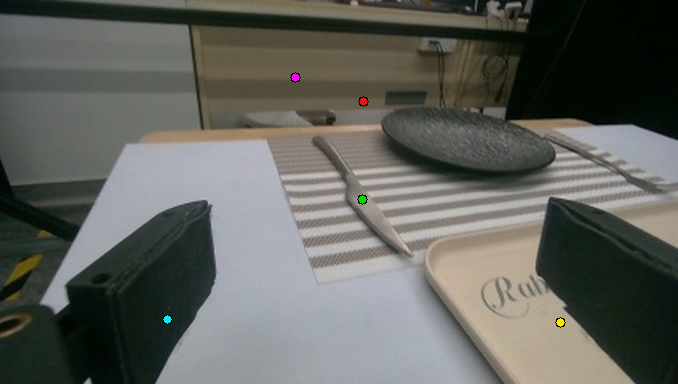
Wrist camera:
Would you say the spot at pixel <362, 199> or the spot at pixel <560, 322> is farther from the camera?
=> The farther one is the spot at pixel <362, 199>.
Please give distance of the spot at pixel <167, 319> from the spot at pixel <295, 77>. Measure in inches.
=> Best guess: 56.5 in.
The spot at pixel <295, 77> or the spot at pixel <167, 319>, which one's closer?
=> That would be the spot at pixel <167, 319>.
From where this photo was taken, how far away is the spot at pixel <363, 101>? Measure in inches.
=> Roughly 61.3 in from the viewpoint.
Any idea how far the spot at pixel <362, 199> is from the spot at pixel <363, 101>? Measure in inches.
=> I get 51.8 in.
